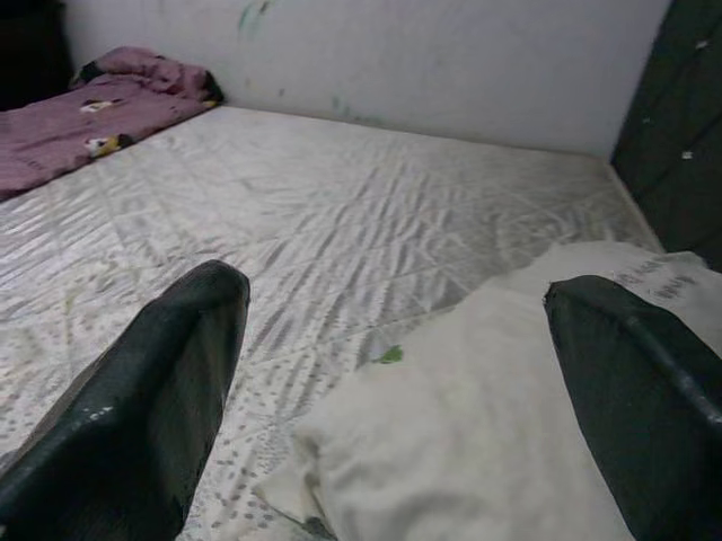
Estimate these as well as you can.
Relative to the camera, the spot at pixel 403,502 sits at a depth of 33.3 centimeters.
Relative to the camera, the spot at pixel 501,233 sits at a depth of 91.6 centimeters.
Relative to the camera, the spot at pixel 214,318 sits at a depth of 8.0 centimeters.
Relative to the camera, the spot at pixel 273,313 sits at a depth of 67.2 centimeters.
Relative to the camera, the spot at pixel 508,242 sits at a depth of 88.8 centimeters.
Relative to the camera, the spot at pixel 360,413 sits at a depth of 40.4 centimeters.
